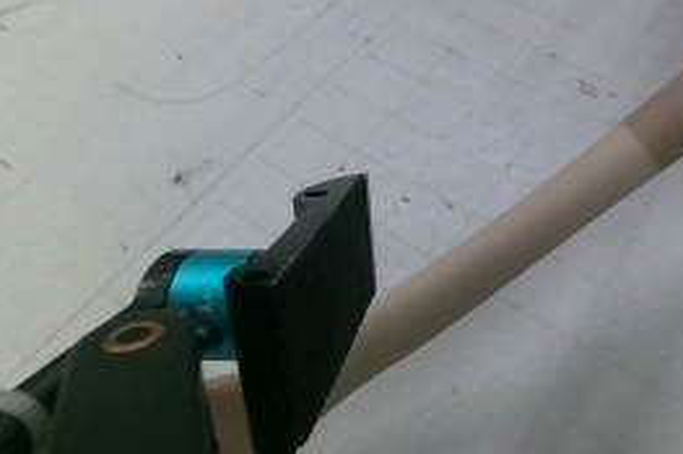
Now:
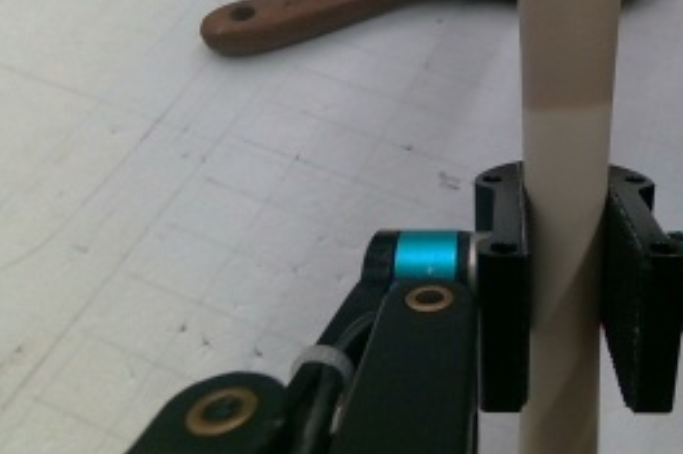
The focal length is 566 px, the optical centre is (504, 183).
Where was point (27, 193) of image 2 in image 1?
[220, 45]
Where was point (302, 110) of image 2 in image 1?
[457, 12]
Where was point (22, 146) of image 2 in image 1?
[218, 9]
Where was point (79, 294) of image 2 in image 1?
[257, 128]
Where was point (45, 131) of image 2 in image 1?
[237, 0]
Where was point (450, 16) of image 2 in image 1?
out of view
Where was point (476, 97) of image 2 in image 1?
[617, 23]
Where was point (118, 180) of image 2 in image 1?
[295, 46]
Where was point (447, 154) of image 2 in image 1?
[587, 66]
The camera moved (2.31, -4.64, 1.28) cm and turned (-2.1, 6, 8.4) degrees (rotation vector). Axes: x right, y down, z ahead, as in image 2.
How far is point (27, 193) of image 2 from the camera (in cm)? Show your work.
Same point in image 1: (220, 45)
Lens distortion: small
With the camera's turn undone = (220, 45) rotated by (2.1, -6, -8.4) degrees = (118, 64)
Shift in y = 64 - 193 = -129 px
Pixels from centre = 64 - 183 = -119 px
Depth = (focal length * move down - pixels from centre * move ahead) / shift = (566 * (-4.64) - (-119) * 1.28) / (-129) = (-2626.24 - (-152.32)) / (-129) = -2473.92 / (-129) = 19.2 cm
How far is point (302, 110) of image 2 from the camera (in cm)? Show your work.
Same point in image 1: (457, 12)
Lens distortion: small
With the camera's turn undone = (457, 12) rotated by (2.1, -6, -8.4) degrees = (369, -1)
Shift in y = -1 - 110 = -111 px
Pixels from centre = -1 - 183 = -184 px
Depth = (focal length * move down - pixels from centre * move ahead) / shift = (566 * (-4.64) - (-184) * 1.28) / (-111) = (-2626.24 - (-235.52)) / (-111) = -2390.72 / (-111) = 21.5 cm
